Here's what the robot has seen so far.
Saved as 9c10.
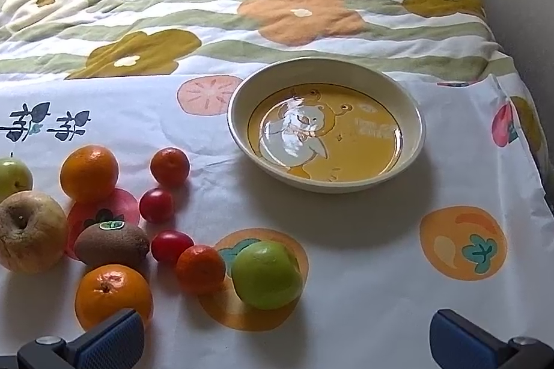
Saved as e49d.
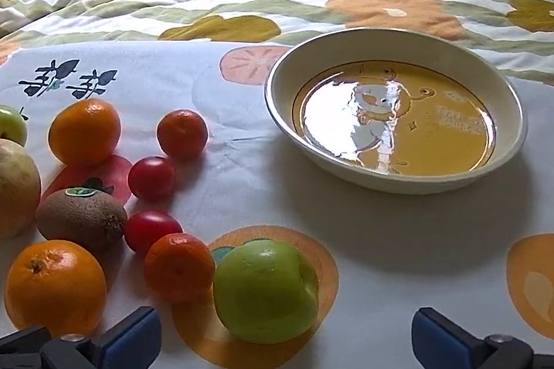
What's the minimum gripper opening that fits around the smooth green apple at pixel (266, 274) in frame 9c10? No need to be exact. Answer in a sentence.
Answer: That'd be about 0.05 m.
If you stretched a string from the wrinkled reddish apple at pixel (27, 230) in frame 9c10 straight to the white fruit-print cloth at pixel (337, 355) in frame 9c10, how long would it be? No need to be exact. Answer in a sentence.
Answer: It's about 0.27 m.
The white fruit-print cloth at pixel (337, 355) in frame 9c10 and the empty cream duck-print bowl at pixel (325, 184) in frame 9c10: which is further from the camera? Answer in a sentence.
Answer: The empty cream duck-print bowl is the more distant one.
